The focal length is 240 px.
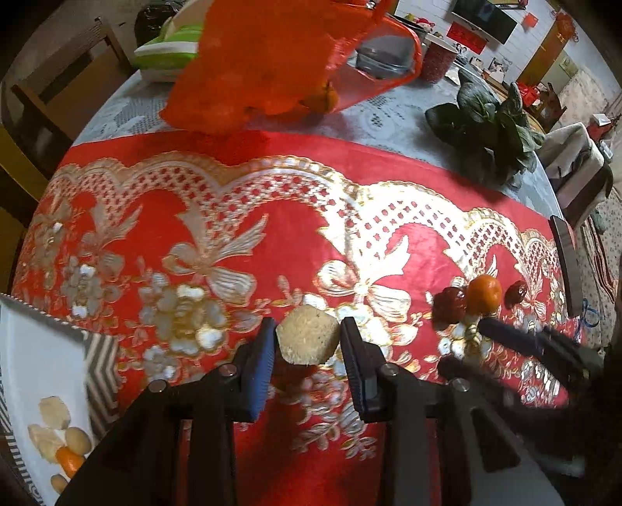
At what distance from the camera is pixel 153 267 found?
144 millimetres

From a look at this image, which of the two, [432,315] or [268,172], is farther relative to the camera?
[268,172]

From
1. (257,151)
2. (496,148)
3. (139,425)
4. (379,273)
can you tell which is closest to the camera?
(139,425)

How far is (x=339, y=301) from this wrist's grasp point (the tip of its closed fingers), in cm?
3.2

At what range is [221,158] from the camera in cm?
17.7

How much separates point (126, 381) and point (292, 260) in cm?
15.1

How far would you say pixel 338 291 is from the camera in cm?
15.5

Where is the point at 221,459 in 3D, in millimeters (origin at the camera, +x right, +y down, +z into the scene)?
(-21, 48, 41)

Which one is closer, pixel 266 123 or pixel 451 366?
pixel 451 366

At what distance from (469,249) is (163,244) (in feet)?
0.828

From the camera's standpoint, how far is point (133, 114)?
20.0cm

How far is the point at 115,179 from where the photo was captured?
0.162 metres

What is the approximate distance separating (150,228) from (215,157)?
0.259 ft

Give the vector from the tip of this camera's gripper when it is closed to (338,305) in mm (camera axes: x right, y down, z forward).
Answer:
(20, -7, 21)

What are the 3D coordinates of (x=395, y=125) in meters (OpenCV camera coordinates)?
(0.101, -0.159, 0.233)

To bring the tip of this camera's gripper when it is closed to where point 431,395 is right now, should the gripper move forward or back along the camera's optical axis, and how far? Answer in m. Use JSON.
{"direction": "back", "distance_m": 0.065}

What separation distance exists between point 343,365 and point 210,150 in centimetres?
19.8

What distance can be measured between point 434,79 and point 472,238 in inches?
12.24

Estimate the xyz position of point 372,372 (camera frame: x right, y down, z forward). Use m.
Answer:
(0.023, 0.040, 0.077)

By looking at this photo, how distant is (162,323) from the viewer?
0.133 meters

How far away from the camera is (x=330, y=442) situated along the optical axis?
0.399 feet

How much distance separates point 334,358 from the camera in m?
0.140

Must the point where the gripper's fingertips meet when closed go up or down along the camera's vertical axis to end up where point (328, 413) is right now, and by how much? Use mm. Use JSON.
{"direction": "down", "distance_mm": 60}

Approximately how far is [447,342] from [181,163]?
0.850ft

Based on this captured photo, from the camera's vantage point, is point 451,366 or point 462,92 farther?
point 462,92

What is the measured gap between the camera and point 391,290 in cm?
15.9

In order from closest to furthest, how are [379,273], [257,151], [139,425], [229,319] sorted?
[139,425] → [229,319] → [379,273] → [257,151]
